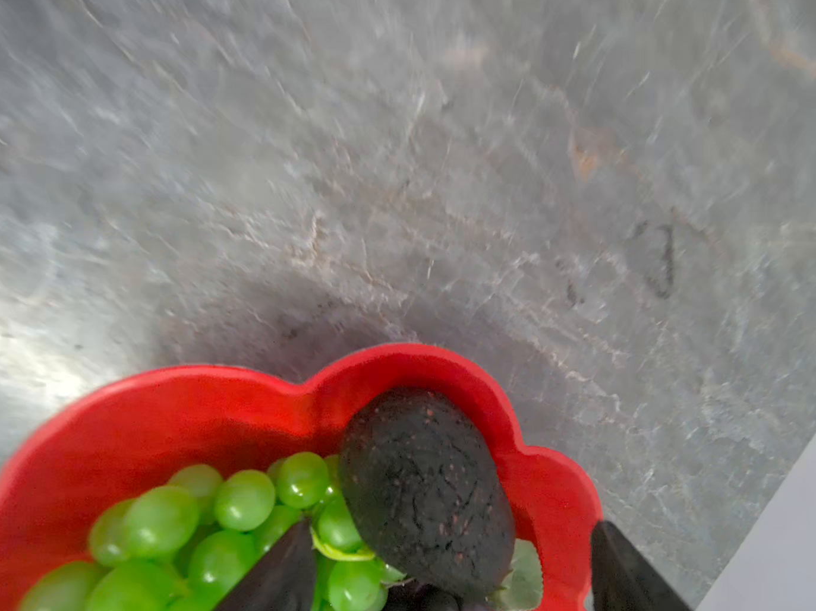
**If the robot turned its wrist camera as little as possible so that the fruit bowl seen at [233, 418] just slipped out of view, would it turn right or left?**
right

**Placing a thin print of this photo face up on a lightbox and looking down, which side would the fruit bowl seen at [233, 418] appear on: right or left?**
left

